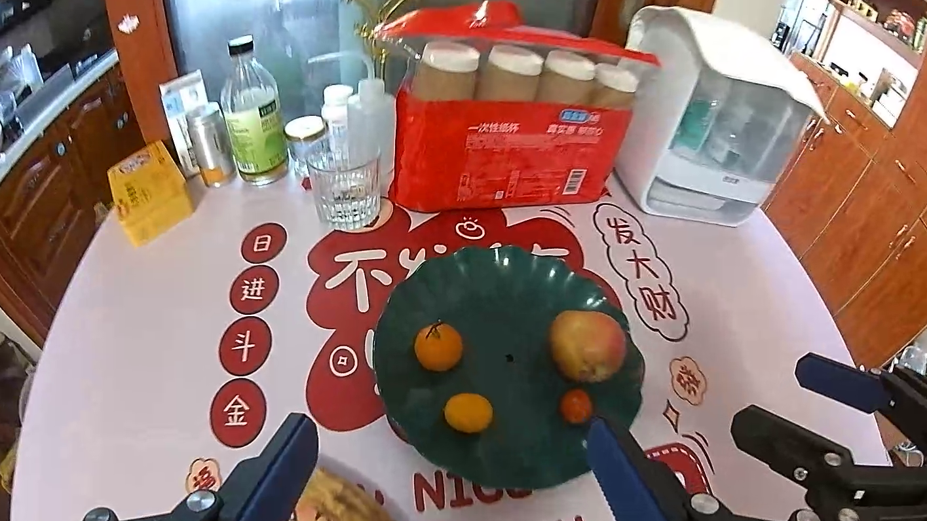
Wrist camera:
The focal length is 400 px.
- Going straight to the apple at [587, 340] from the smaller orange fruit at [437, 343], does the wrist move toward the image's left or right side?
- Right.
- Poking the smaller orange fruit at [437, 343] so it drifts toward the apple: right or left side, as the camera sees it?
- Left.
